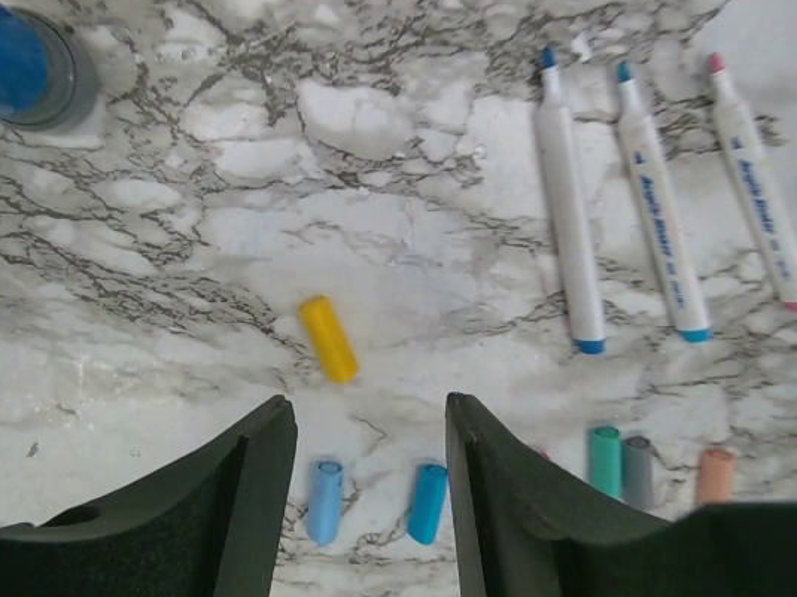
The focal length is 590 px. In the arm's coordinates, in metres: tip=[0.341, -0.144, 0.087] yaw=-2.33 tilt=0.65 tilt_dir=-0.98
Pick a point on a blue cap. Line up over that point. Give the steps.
Blue cap: pixel (432, 475)
Spot straight below the gripper: (346, 344)
Error right in the picture ≈ 0.032 m
Error up in the picture ≈ -0.056 m
Picture right, in the arm's axes = (cos(yaw), sin(yaw)) = (cos(-2.33), sin(-2.33)) = (-0.688, -0.725)
Picture up, in the arm's axes = (-sin(yaw), cos(yaw)) = (0.725, -0.688)
Move = error right × picture right + error up × picture up = 0.032 × (-0.688, -0.725) + (-0.056) × (0.725, -0.688) = (-0.063, 0.015) m
Goal = tip + move = (0.341, -0.144) + (-0.063, 0.015) = (0.278, -0.129) m
Length of the move = √((-0.063)² + 0.015²) = 0.065 m
Lined up before moving (within 0.02 m)? 0.065 ≥ 0.02, so no
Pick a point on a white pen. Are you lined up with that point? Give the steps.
White pen: pixel (556, 121)
Spot straight below the gripper: (346, 344)
Error right in the picture ≈ 0.074 m
Error up in the picture ≈ 0.077 m
Picture right, in the arm's axes = (cos(yaw), sin(yaw)) = (cos(-2.33), sin(-2.33)) = (-0.688, -0.725)
Picture up, in the arm's axes = (-sin(yaw), cos(yaw)) = (0.725, -0.688)
Move = error right × picture right + error up × picture up = 0.074 × (-0.688, -0.725) + 0.077 × (0.725, -0.688) = (0.005, -0.107) m
Goal = tip + move = (0.341, -0.144) + (0.005, -0.107) = (0.346, -0.251) m
Length of the move = √(0.005² + (-0.107)²) = 0.107 m
Lined up (within 0.02 m)? 0.107 ≥ 0.02, so no
